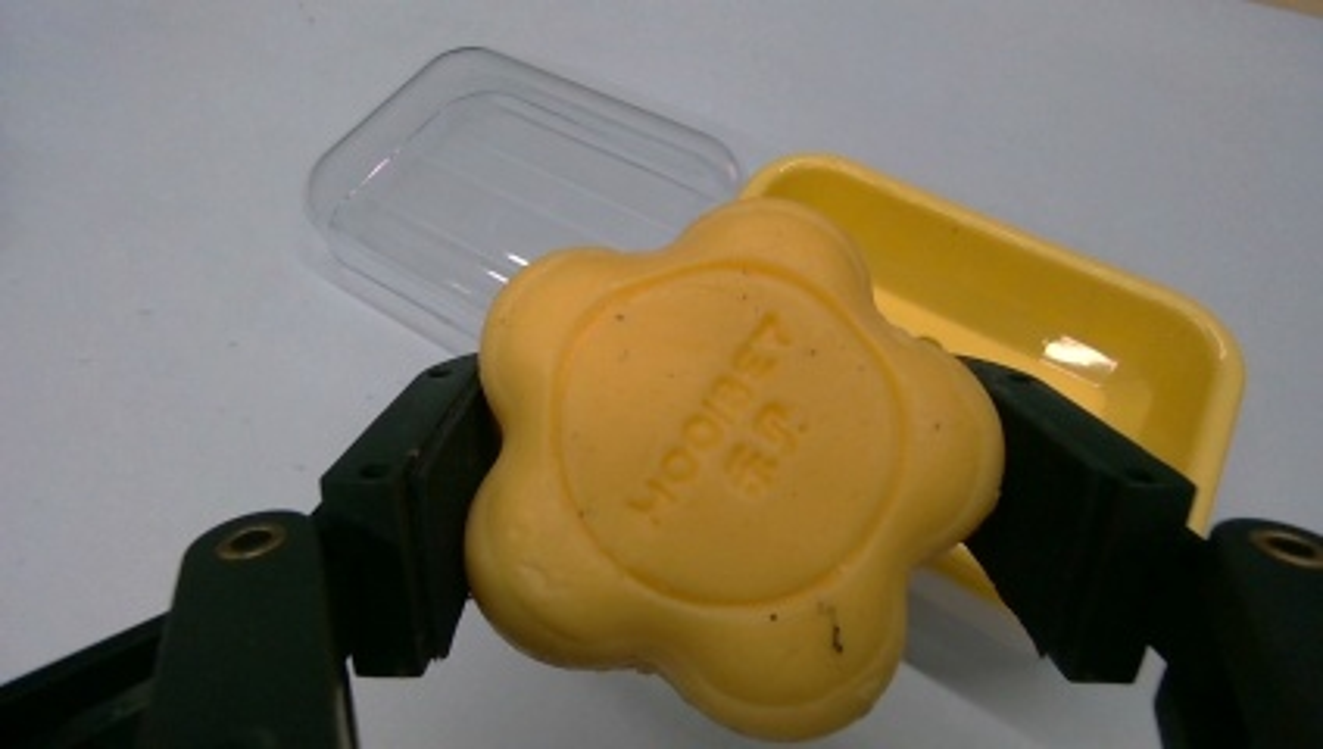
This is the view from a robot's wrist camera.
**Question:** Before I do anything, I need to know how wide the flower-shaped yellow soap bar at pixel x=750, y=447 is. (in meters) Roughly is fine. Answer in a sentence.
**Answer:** Width-wise, the flower-shaped yellow soap bar at pixel x=750, y=447 comes in at 0.06 meters.

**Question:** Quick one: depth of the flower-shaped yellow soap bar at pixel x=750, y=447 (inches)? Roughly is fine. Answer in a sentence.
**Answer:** The distance from the camera to the flower-shaped yellow soap bar at pixel x=750, y=447 is 3 inches.

